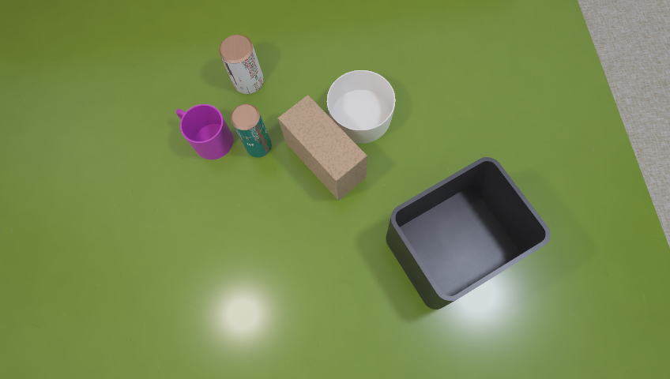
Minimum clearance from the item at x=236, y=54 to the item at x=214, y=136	0.081 m
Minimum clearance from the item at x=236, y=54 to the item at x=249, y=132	0.098 m
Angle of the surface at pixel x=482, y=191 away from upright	1 deg
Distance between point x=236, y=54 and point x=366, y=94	0.277 m
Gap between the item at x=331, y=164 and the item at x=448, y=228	0.109 m
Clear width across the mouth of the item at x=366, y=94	0.129 m
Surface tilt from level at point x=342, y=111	0 deg
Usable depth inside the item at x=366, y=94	0.066 m
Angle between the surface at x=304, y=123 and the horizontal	0 deg
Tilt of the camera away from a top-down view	19 deg
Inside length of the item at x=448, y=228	0.195 m
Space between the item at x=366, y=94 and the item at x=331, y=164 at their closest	0.016 m
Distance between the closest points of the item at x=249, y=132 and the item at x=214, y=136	0.029 m
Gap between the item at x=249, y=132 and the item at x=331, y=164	0.029 m
